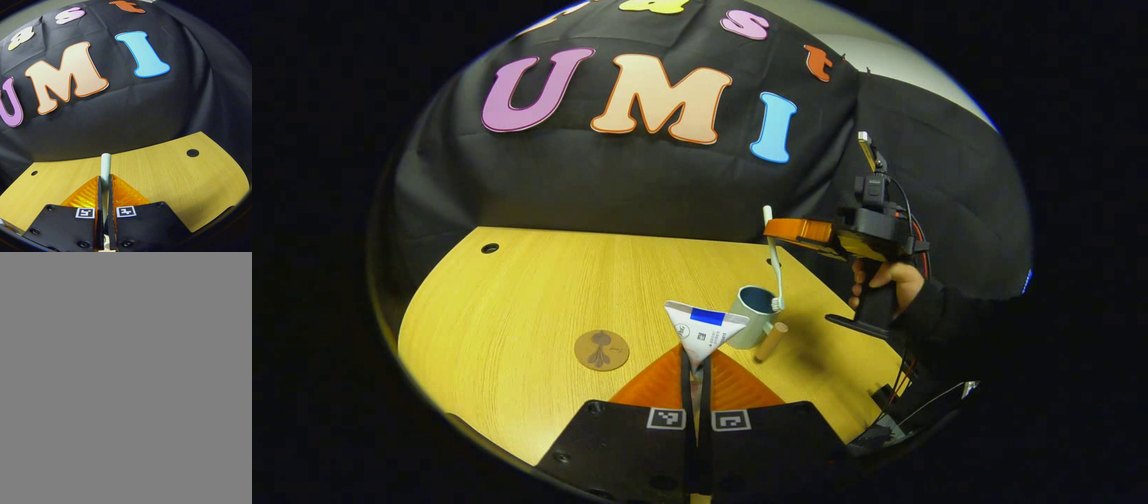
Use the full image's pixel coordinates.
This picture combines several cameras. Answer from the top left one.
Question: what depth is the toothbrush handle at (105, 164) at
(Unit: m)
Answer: 0.140

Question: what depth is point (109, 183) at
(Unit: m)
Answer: 0.111

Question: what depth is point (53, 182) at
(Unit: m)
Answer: 0.369

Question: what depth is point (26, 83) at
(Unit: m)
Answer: 0.345

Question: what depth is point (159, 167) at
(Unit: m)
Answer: 0.368

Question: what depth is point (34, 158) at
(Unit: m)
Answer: 0.480

